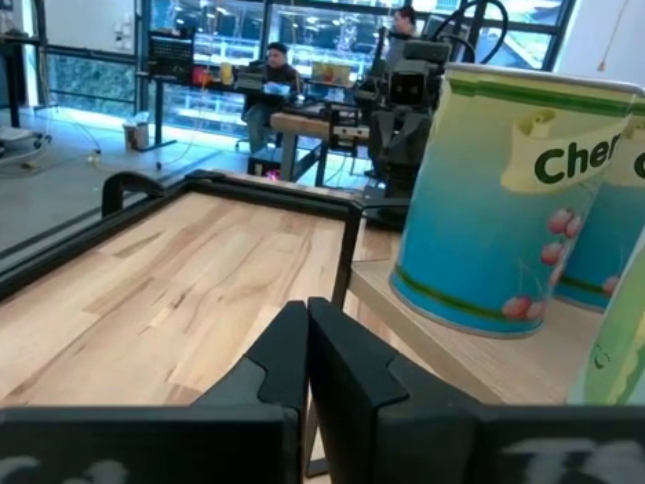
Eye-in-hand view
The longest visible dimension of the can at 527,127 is 0.097 meters.
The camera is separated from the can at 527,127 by 0.151 meters.
